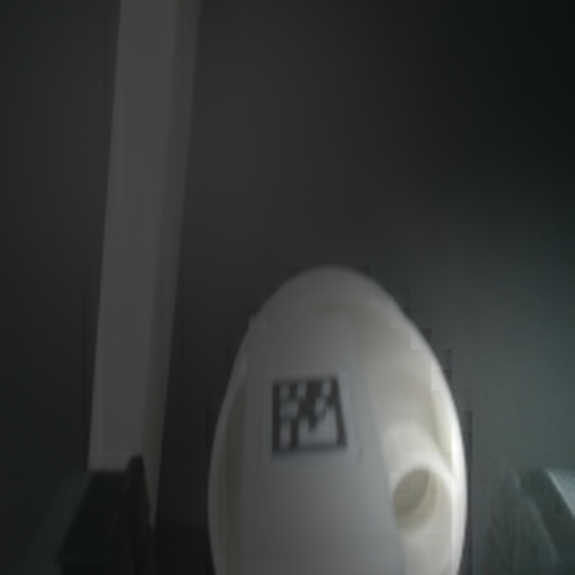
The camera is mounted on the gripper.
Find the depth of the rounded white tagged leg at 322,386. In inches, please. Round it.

5 in, roughly.

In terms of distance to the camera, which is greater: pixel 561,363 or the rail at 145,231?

Pixel 561,363, by depth.

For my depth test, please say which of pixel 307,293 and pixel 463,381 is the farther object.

Pixel 463,381 is the more distant one.

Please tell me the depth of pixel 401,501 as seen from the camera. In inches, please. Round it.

About 7 in from the camera.

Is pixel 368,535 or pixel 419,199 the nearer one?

That's pixel 368,535.

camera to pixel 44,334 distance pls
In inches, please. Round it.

That's 7 in.

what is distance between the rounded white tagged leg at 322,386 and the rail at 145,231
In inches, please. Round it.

roughly 3 in

